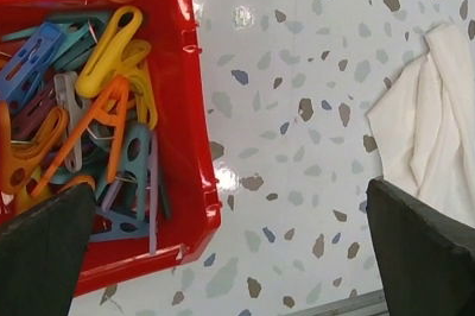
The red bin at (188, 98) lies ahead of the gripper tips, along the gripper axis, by 9.2 centimeters.
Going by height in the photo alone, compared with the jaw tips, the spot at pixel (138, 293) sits lower.
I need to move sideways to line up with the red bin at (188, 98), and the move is 2.8 centimeters to the left.
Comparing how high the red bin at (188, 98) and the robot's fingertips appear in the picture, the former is higher.
